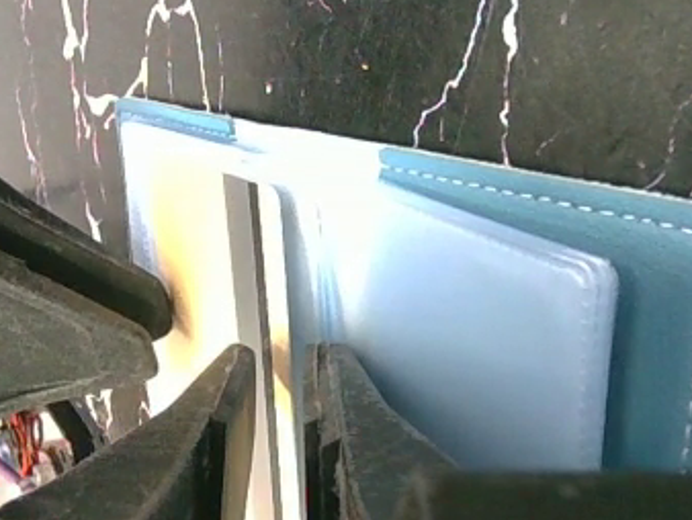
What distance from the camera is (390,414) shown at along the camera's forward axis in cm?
10.3

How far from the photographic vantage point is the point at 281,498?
0.568 ft

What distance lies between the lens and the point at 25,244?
0.17m

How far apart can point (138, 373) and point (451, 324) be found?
0.08 meters

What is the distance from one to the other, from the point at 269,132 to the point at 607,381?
78 millimetres

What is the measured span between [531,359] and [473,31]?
1.80 inches

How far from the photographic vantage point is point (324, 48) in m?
0.14

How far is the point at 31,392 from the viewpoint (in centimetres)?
16.6

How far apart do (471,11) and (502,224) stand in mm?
29

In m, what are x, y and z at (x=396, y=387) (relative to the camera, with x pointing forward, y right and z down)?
(0.138, 0.009, 0.022)

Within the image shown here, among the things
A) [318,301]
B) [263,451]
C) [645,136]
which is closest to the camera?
[645,136]

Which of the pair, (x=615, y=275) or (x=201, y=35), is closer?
(x=615, y=275)

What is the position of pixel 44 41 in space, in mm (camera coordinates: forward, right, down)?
(236, -90, -65)

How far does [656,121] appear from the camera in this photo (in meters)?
0.09

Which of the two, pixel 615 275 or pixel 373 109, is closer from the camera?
pixel 615 275

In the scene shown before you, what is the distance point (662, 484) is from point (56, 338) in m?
0.15

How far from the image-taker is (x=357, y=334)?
14.4 centimetres

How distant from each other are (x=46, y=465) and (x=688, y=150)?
308 millimetres

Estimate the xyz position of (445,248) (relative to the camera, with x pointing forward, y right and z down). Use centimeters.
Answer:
(12.2, 1.5, -0.2)

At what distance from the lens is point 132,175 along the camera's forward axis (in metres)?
0.20

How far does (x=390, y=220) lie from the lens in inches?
5.15

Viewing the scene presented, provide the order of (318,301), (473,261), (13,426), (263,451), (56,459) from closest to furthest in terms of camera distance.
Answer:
(473,261) < (318,301) < (263,451) < (56,459) < (13,426)

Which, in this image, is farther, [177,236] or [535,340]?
[177,236]
